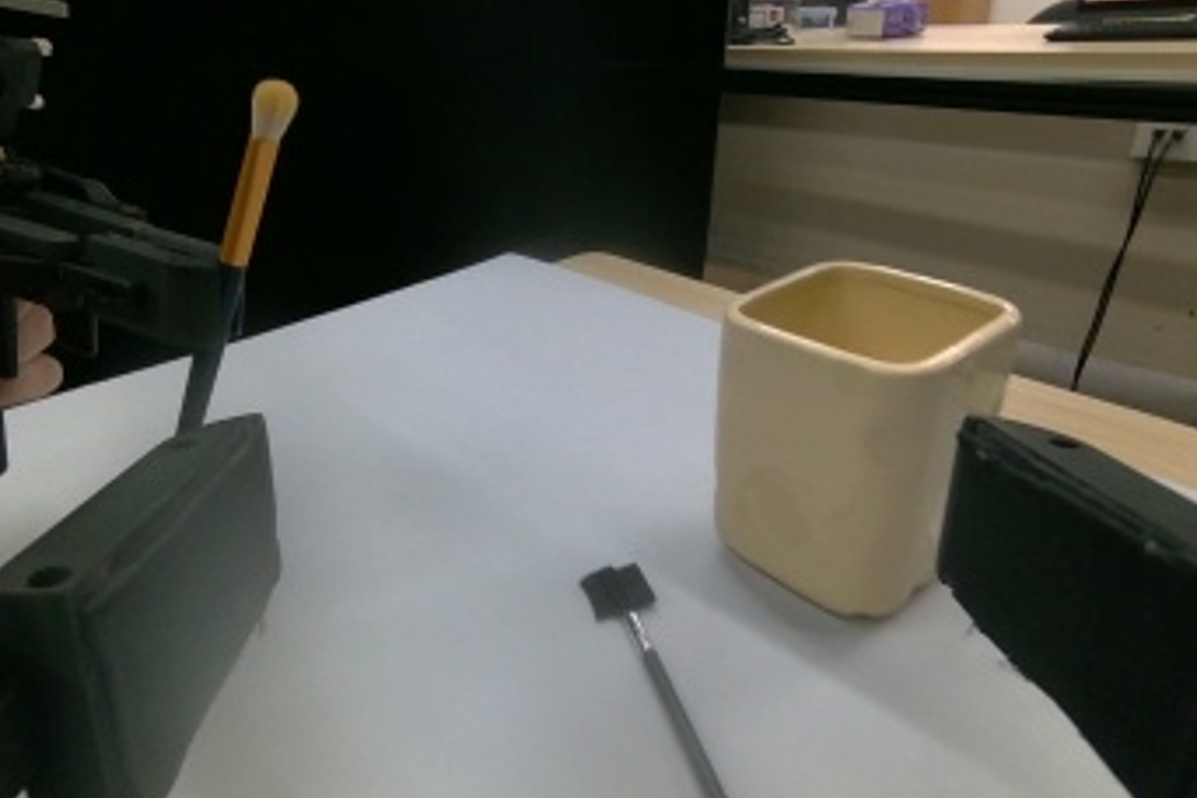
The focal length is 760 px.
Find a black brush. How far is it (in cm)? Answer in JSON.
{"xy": [617, 586], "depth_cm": 30.8}
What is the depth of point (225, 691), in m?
0.28
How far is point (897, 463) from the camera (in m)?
0.25
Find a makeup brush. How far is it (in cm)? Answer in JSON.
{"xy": [278, 99], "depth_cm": 18.2}
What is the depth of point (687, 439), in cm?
40.8
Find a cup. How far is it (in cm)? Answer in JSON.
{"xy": [855, 463], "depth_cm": 25.0}
